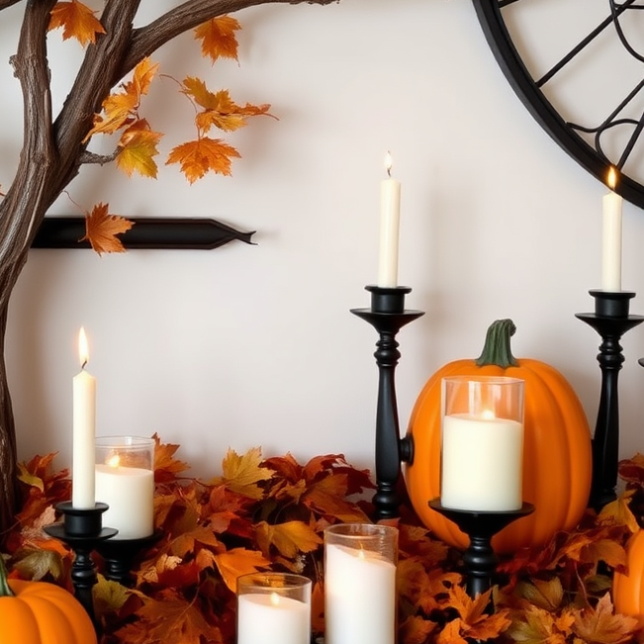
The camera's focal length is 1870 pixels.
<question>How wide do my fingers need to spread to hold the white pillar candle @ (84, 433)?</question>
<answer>Approximately 0.02 metres</answer>
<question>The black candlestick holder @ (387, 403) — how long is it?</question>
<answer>Approximately 0.23 metres</answer>
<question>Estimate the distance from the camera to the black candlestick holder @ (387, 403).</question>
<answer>Approximately 1.85 metres</answer>
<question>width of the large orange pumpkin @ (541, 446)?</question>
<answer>Approximately 0.19 metres</answer>
